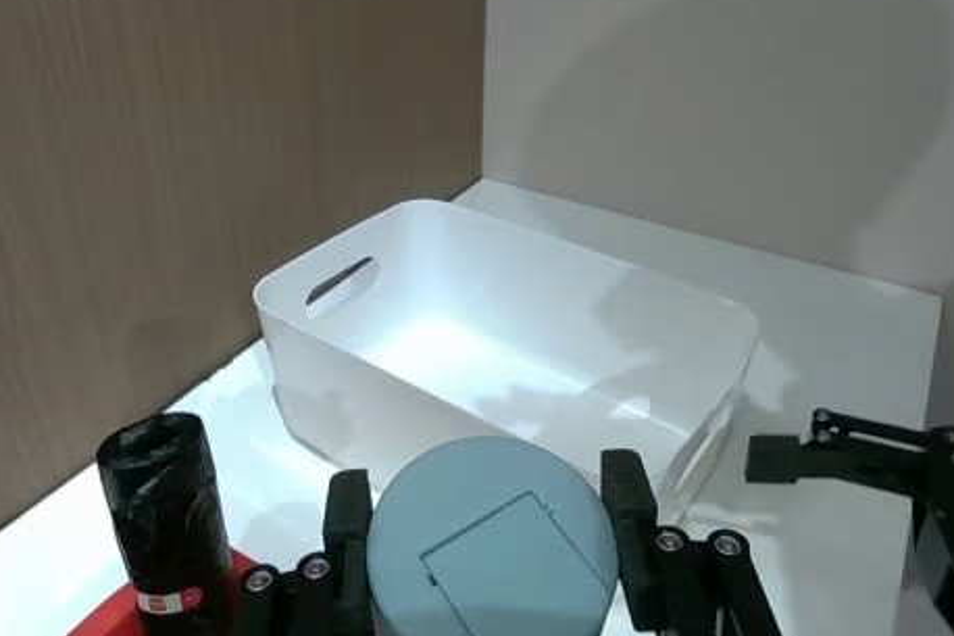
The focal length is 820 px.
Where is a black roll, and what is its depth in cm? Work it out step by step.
Location: (155, 466)
Endpoints: (134, 586), (229, 562)
Apparent span = sqrt((229 - 134)^2 + (586 - 562)^2) = 98 px
Real span: about 4.4 cm
Distance = focal length * real span / apparent span = 820 * 4.4 / 98 = 36.8 cm
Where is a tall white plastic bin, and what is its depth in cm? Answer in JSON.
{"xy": [438, 324], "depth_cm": 70.2}
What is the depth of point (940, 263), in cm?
74.1
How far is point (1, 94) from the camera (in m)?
0.45
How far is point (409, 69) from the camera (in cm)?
79.4
